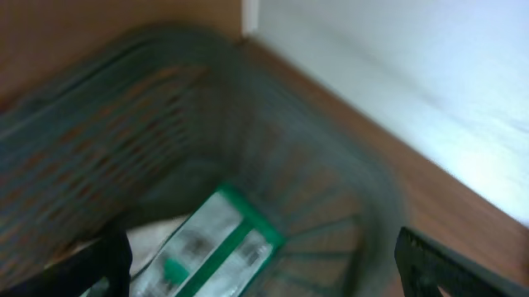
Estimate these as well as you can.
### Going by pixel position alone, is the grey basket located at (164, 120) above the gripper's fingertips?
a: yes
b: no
a: yes

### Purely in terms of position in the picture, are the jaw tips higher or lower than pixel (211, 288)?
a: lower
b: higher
b: higher

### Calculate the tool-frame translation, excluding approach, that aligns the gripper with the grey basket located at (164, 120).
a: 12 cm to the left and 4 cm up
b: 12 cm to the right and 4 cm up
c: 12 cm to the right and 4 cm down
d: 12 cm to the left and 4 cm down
d: 12 cm to the left and 4 cm down

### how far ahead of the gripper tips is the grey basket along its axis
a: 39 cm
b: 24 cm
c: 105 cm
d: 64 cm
b: 24 cm

